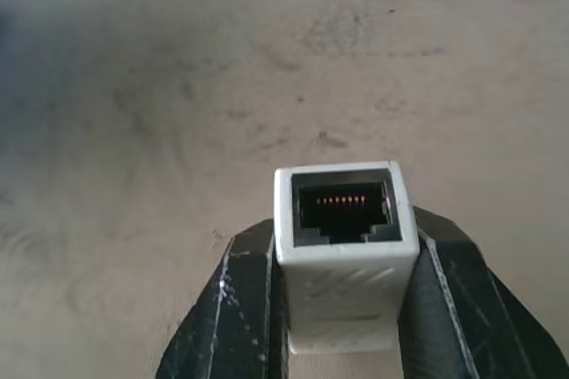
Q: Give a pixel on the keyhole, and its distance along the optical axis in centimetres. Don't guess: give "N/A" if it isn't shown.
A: N/A
